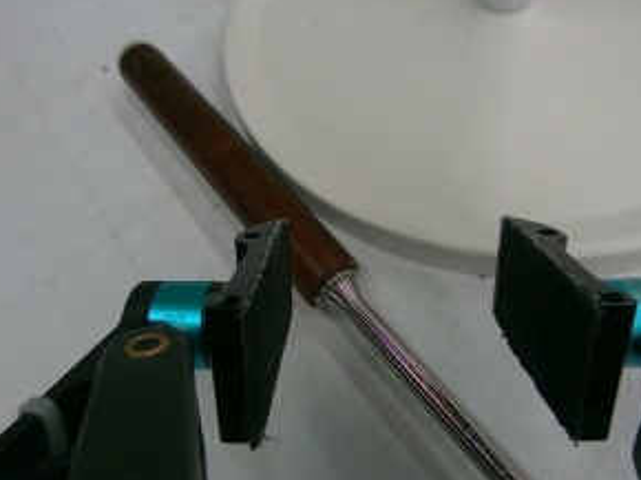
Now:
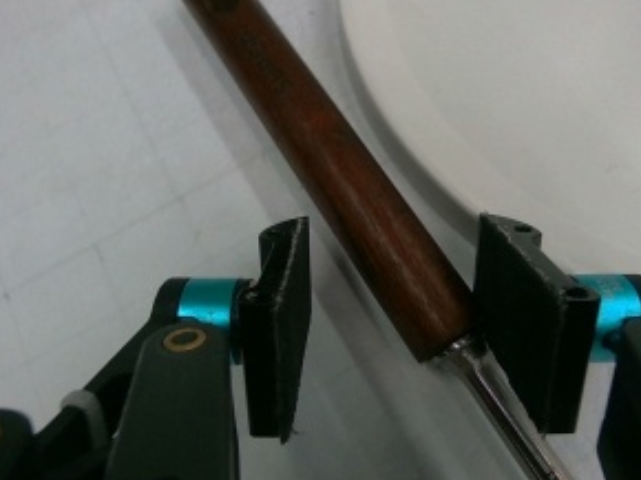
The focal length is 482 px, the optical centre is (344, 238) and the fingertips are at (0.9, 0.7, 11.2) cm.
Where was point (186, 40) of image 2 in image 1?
[131, 111]
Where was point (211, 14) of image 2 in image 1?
[145, 85]
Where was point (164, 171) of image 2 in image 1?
[104, 216]
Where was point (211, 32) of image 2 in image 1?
[146, 98]
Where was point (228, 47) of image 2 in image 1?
[158, 106]
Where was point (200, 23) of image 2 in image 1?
[138, 94]
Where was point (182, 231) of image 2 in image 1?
[120, 257]
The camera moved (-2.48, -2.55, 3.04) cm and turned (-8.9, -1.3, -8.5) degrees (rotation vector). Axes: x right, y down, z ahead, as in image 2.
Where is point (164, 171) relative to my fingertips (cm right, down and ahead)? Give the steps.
Same point in image 1: (104, 216)
Lens distortion: small
Corrected for the turn = (104, 216) rotated by (8.9, 1.3, 8.5) degrees = (123, 105)
Shift in y = 105 − 171 = -66 px
Pixels from centre = 105 − 238 = -133 px
Depth = (focal length × move down − pixels from centre × move ahead) / shift = (482 × (-2.55) − (-133) × 3.04) / (-66) = (-1229.1 − (-404.32)) / (-66) = -824.78 / (-66) = 12.5 cm
Right of the camera = (x − centre x) × depth / focal length = (164 − 344) × 12.5 / 482 = -4.7 cm
Down from the camera = (y − centre y) × depth / focal length = (171 − 238) × 12.5 / 482 = -1.7 cm
From the fingertips = (right, down, depth) − fingertips = (-4.7, -1.7, 12.5) − (0.9, 0.7, 11.2) = (-5.6, -2.4, 1.3) cm
Is that point where the fingertips would close? no
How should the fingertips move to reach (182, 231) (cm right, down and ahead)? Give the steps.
Same point in image 1: (120, 257)
Lens distortion: small
Corrected for the turn = (120, 257) rotated by (8.9, 1.3, 8.5) degrees = (136, 150)
Shift in y = 150 − 231 = -81 px
Pixels from centre = 150 − 238 = -88 px
Depth = (focal length × move down − pixels from centre × move ahead) / shift = (482 × (-2.55) − (-88) × 3.04) / (-81) = (-1229.1 − (-267.52)) / (-81) = -961.58 / (-81) = 11.9 cm
Right of the camera = (x − centre x) × depth / focal length = (182 − 344) × 11.9 / 482 = -4.0 cm
Down from the camera = (y − centre y) × depth / focal length = (231 − 238) × 11.9 / 482 = -0.2 cm
From the fingertips = (right, down, depth) − fingertips = (-4.0, -0.2, 11.9) − (0.9, 0.7, 11.2) = (-4.9, -0.9, 0.7) cm
Is that point where the fingertips would close? maybe
